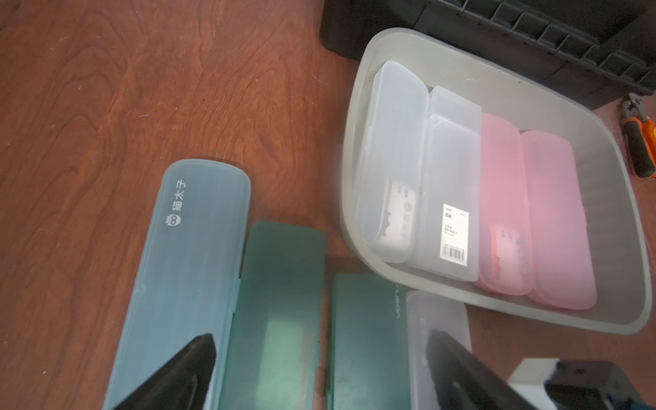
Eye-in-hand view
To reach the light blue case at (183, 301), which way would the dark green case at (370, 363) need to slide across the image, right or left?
left
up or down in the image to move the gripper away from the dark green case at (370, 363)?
up
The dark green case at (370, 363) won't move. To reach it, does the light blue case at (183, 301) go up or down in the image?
down
